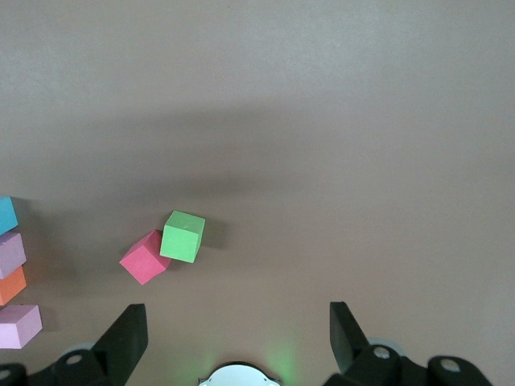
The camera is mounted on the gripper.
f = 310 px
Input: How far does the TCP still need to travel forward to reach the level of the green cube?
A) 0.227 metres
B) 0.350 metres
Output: B)
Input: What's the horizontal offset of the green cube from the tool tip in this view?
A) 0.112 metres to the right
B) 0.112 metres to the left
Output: B)
